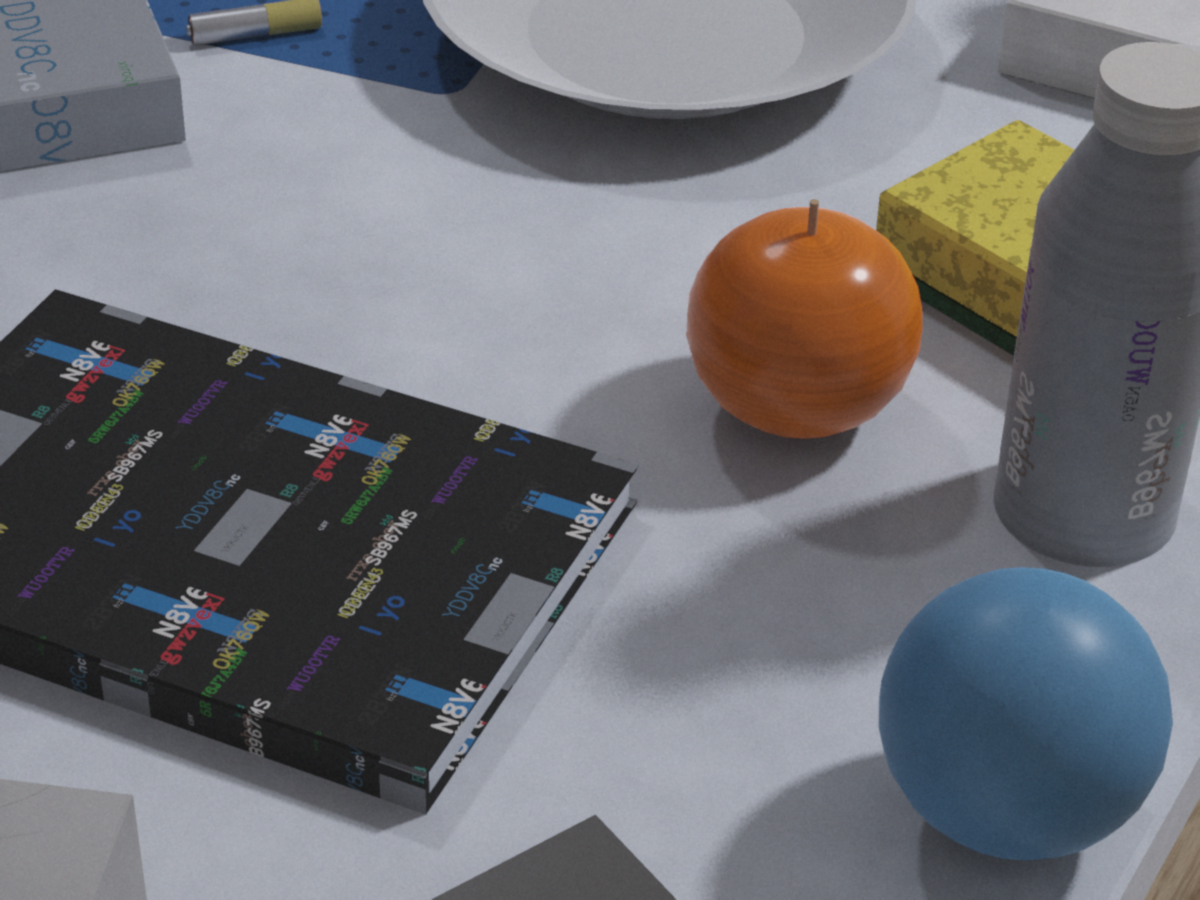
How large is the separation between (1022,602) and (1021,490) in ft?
0.365

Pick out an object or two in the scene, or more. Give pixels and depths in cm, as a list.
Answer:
- bottle [1111, 326]: 64.8 cm
- ball [1025, 713]: 57.4 cm

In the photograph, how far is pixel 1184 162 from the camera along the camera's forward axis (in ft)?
2.067

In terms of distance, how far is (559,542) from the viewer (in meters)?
0.679

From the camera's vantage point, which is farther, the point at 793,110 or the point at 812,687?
the point at 793,110

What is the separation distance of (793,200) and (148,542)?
253 millimetres

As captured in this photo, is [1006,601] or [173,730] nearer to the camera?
[1006,601]

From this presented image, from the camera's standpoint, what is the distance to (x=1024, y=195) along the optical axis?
2.556 ft

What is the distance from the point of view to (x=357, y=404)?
2.366ft

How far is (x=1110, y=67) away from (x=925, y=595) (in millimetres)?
145

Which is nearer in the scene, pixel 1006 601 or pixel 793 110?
pixel 1006 601

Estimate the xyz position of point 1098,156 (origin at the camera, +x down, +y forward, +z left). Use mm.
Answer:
(-71, 637, -120)

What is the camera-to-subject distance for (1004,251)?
0.757m

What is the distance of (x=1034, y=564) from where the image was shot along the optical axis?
69.7 cm

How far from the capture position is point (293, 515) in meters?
0.685

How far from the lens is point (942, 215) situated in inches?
30.31

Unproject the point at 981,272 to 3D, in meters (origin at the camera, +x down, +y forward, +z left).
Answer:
(-0.051, 0.760, -0.110)

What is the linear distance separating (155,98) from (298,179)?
0.052 metres
